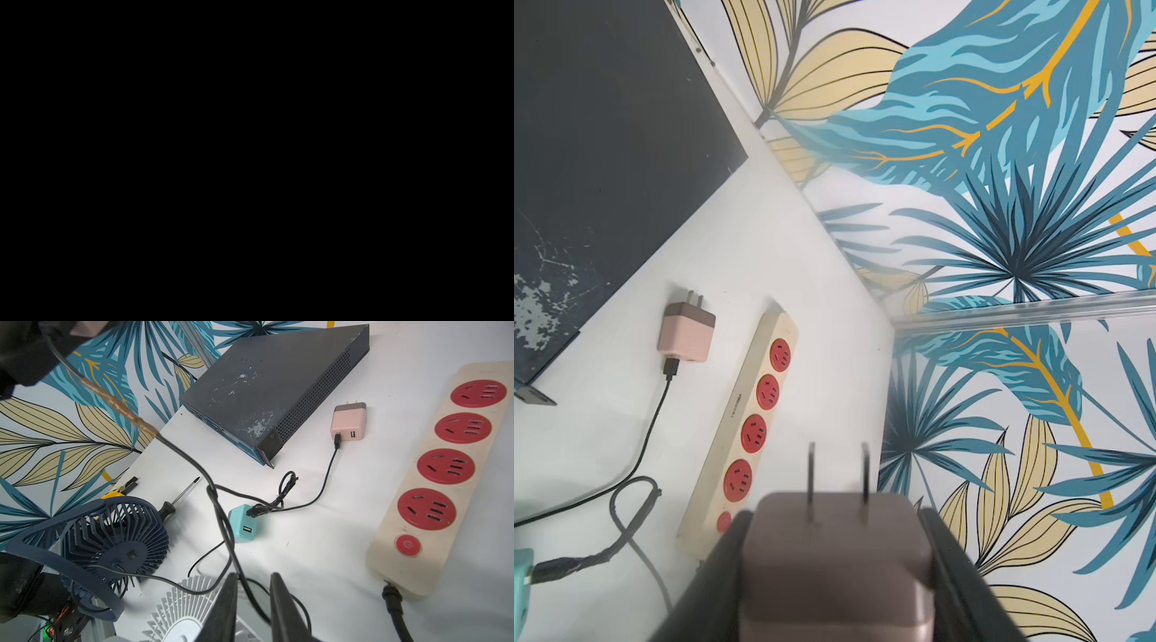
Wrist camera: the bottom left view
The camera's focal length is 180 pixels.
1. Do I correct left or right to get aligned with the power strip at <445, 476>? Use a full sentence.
The lateral correction needed for the power strip at <445, 476> is to the right.
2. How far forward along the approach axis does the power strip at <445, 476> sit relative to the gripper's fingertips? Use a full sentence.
Ignoring sideways offset, the power strip at <445, 476> is ahead of the fingertips along the gripper's axis by 8.3 centimeters.
